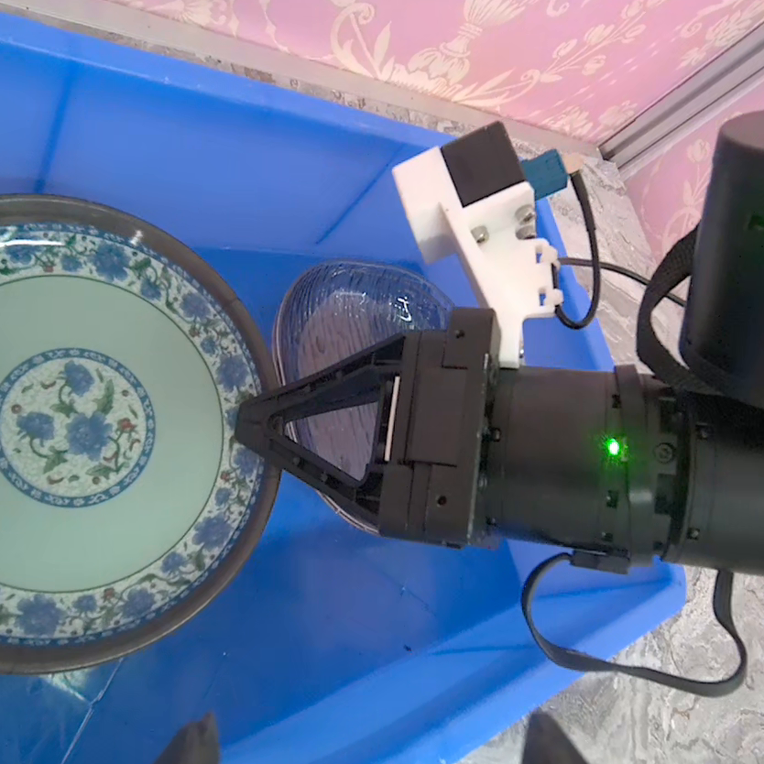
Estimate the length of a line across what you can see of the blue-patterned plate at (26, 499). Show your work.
Real span ≈ 14.6 cm
Edges: (9, 197), (36, 671)
Span in pixels = √((36 − 9)² + (671 − 197)²) = 475 px
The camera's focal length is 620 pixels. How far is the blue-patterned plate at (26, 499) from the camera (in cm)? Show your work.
Distance from the camera = focal length × real span ÷ span in pixels = 620 × 14.6 ÷ 475 = 19.1 cm
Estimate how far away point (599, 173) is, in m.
0.655
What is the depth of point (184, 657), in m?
0.247
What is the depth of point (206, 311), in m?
0.248
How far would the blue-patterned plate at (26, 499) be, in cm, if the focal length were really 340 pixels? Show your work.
Distance from the camera = focal length × real span ÷ span in pixels = 340 × 14.6 ÷ 475 = 10.5 cm
